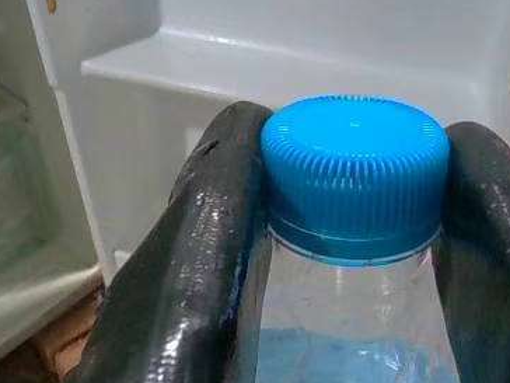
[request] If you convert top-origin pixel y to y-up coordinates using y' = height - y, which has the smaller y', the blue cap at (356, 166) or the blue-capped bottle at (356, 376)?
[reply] the blue-capped bottle
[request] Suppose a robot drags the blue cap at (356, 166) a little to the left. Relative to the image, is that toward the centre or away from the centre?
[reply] toward the centre
